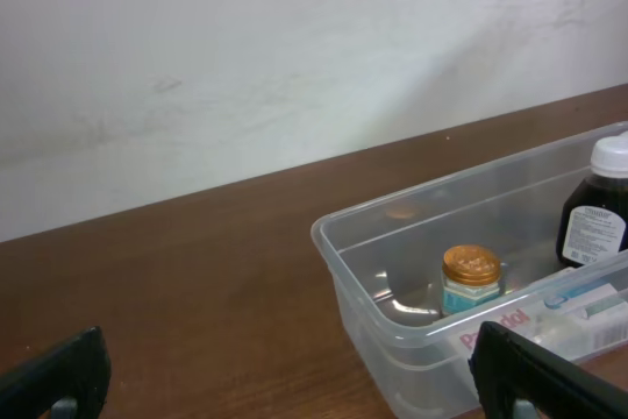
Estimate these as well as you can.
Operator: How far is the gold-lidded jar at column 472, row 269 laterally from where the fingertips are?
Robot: 13.3 cm to the right
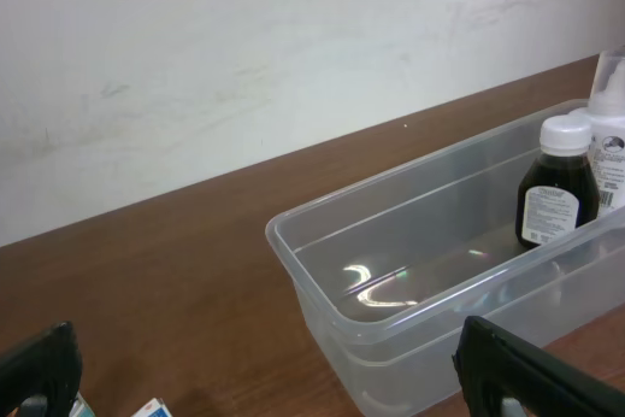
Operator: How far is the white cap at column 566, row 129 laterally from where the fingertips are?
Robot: 21.1 cm to the right
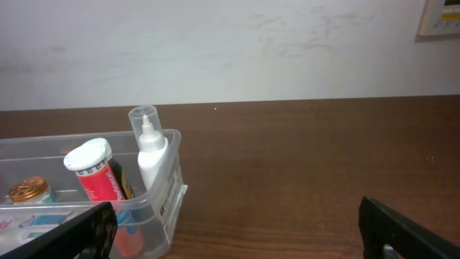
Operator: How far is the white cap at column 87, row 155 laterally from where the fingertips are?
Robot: 16.1 cm to the left
